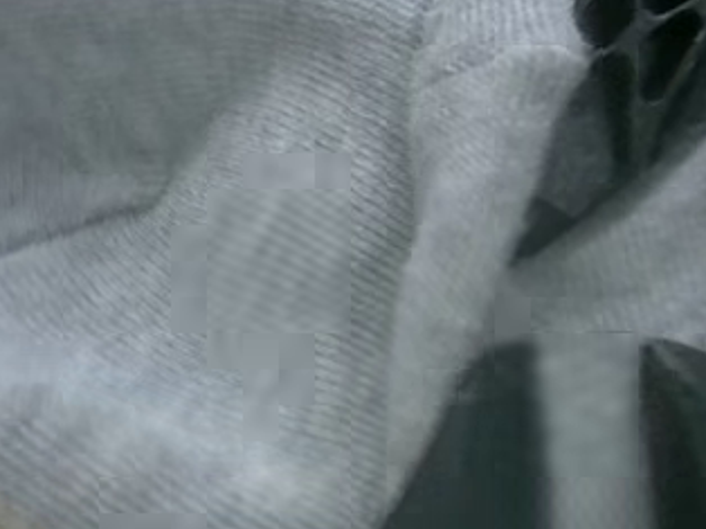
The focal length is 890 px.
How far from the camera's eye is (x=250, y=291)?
0.11 m

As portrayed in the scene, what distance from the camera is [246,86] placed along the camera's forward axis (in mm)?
115

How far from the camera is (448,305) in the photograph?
0.09 meters

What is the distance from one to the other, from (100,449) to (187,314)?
2.1 cm

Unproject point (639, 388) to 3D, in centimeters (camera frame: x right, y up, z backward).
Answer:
(3.0, -1.3, -9.1)

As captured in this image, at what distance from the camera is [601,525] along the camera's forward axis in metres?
0.08

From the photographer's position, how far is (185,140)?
0.385 ft

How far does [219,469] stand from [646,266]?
0.175ft

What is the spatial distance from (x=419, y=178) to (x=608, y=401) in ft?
0.11

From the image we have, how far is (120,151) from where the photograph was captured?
0.12 meters

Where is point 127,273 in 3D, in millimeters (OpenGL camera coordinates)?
(-27, -1, -112)

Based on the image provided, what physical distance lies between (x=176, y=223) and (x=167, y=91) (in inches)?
0.66

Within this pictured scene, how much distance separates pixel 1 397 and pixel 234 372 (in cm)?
2.3

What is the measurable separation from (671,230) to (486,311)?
0.086 ft

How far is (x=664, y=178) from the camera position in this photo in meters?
0.10

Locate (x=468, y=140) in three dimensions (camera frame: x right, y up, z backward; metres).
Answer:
(0.013, 0.013, -0.095)

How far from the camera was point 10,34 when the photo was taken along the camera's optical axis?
108 millimetres

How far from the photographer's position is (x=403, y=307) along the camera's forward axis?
9.7 centimetres
